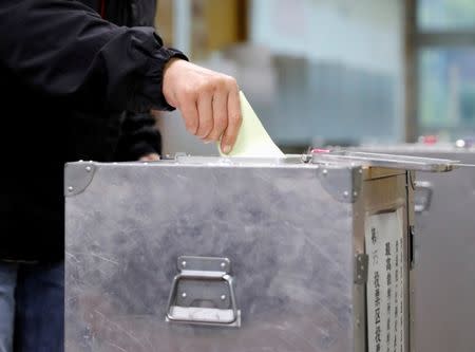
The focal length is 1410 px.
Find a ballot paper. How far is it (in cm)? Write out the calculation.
Position in the image: (252, 136)
Opposite edges: (240, 91), (261, 156)
Span in pixels = sqrt((261 - 240)**2 + (156 - 91)**2) = 68 px
Physical span ~ 8.9 cm
Depth = focal length * physical span / span in pixels = 1410 * 8.9 / 68 = 184.5 cm
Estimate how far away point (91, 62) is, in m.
1.807
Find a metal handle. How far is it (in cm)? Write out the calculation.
Position in the image: (205, 290)
Opposite edges: (182, 257), (223, 326)
Span in pixels = sqrt((223 - 182)**2 + (326 - 257)**2) = 80 px
Physical span ~ 9.6 cm
Depth = focal length * physical span / span in pixels = 1410 * 9.6 / 80 = 169.2 cm
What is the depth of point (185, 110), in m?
1.776
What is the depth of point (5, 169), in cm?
198.2
